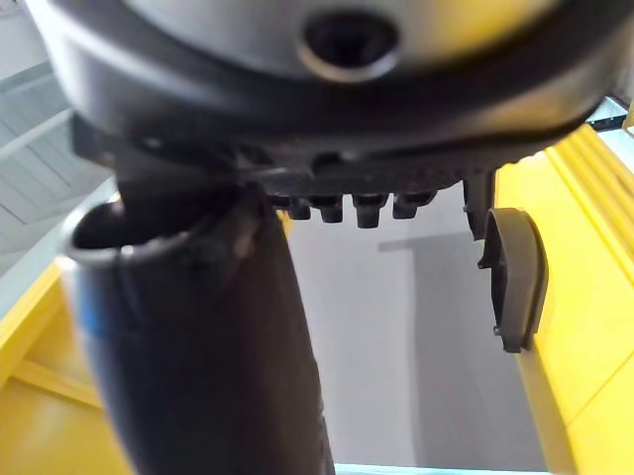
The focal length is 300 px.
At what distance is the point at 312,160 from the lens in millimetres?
62

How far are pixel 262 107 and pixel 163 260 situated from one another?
1.25 inches

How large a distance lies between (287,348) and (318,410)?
0.085 ft

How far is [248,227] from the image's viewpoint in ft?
0.20

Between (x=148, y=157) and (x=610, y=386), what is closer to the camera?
(x=148, y=157)

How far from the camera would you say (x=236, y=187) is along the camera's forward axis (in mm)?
64

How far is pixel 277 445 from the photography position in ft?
0.21

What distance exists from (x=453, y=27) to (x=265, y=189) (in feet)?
0.16

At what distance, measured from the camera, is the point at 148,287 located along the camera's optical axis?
4.7cm

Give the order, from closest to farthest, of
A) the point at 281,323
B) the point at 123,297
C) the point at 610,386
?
the point at 123,297, the point at 281,323, the point at 610,386

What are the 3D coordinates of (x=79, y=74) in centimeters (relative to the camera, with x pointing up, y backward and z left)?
(3.0, -5.2, 4.3)

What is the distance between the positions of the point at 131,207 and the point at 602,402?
0.37 meters

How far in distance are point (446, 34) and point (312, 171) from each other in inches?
1.31

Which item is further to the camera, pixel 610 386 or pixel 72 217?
pixel 610 386

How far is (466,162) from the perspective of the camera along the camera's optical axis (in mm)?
63

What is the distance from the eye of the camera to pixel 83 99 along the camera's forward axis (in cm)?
5.5

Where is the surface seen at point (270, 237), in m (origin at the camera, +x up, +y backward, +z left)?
(0.001, -0.069, 0.012)

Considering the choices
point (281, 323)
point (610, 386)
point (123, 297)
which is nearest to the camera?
point (123, 297)

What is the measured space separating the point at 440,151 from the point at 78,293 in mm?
68

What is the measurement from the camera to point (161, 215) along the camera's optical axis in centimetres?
6.1

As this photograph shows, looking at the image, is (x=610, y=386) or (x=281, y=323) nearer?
(x=281, y=323)

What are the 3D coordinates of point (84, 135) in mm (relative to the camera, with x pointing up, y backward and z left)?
(22, -60, 49)

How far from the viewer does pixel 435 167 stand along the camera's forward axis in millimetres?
65
